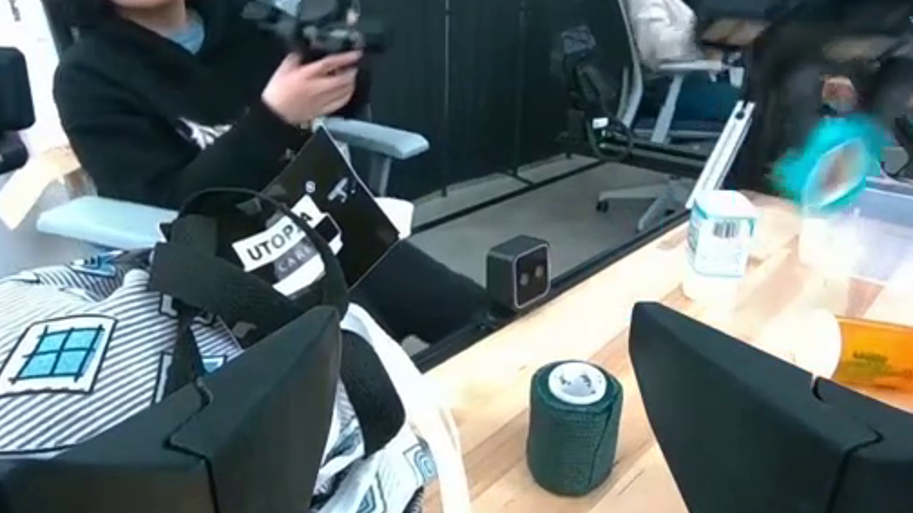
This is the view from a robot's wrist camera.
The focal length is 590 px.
### Switching this landscape shot to portrait by rotating it 90 degrees to the right, is the black hoodie above or below the green tape roll?
Above.

### If the black hoodie started tipping sideways toward the green tape roll, which side of the black hoodie, left or right as the camera sees it, would need a brace?
Right.

### If a second camera were placed far out along the first camera's view direction, facing back at it, which object would it see as closer, the green tape roll or the black hoodie?
The black hoodie.

